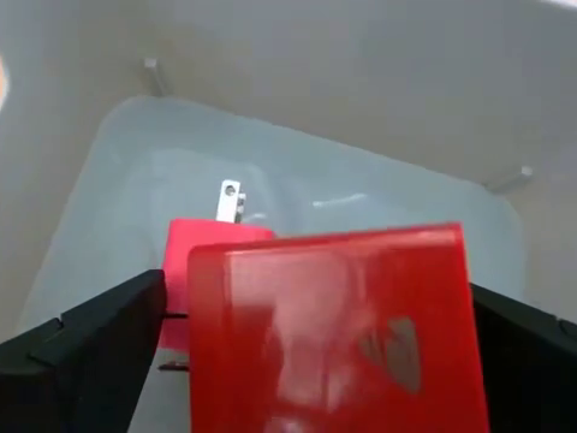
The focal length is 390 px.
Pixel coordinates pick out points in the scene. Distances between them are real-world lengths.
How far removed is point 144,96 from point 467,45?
0.381ft

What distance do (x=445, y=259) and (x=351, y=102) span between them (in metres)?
0.081

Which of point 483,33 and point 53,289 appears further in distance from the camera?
point 53,289

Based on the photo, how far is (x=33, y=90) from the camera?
0.108 metres

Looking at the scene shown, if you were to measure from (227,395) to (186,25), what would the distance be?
0.105 meters

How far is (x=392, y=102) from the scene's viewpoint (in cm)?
13.2

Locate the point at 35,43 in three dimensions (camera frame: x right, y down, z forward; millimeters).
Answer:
(-71, -49, 103)

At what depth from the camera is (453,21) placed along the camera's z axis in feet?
0.322

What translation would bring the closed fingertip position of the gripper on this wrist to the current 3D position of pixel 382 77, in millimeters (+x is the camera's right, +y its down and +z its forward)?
(28, -62, 13)

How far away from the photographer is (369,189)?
0.547ft

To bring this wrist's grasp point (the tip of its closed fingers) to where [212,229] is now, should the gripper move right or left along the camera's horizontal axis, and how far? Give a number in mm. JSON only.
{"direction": "left", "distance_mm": 23}

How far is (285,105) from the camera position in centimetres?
14.7

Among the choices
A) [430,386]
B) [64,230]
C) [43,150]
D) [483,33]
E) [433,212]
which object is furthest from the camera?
[433,212]

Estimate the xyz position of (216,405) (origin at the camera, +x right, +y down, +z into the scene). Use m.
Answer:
(-0.013, 0.034, 0.069)

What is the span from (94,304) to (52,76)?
7.9 centimetres

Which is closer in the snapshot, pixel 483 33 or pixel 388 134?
pixel 483 33

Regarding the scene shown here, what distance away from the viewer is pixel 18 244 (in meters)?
0.121

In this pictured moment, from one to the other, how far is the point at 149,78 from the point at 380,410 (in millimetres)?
135

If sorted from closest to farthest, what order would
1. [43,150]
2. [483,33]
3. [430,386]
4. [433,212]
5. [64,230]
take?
[430,386]
[483,33]
[43,150]
[64,230]
[433,212]

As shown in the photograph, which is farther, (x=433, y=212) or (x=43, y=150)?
(x=433, y=212)

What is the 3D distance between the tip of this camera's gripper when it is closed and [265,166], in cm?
6.6

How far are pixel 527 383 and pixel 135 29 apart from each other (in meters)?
0.138

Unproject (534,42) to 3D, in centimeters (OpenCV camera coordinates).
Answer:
(5.9, -4.2, 9.9)

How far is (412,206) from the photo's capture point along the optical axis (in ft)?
0.550

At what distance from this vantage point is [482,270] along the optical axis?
16.2 centimetres

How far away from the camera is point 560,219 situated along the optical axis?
5.78 inches

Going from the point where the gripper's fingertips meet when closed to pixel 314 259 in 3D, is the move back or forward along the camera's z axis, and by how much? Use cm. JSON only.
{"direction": "back", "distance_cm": 3.7}
